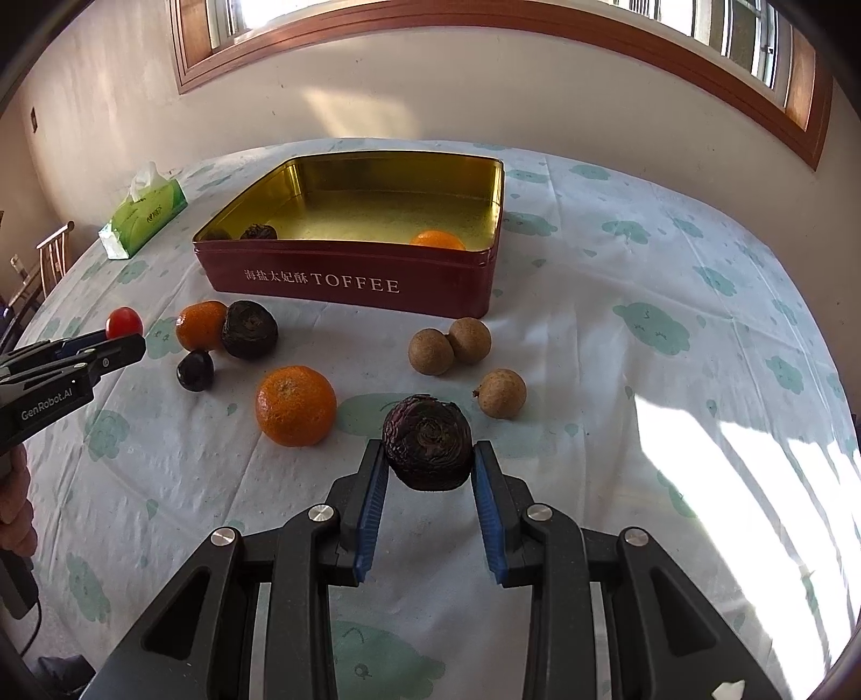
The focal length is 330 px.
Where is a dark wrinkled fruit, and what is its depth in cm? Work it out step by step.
Pixel: (428, 442)
Edge pixels: (426, 395), (429, 491)
Size in pixels = √((429 − 426)² + (491 − 395)²) = 96 px
Actual size ≈ 3.4 cm
Depth = focal length × actual size ÷ size in pixels = 330 × 3.4 ÷ 96 = 11.7 cm
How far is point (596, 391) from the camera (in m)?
0.174
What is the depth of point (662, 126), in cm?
36.3
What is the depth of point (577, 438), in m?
0.158
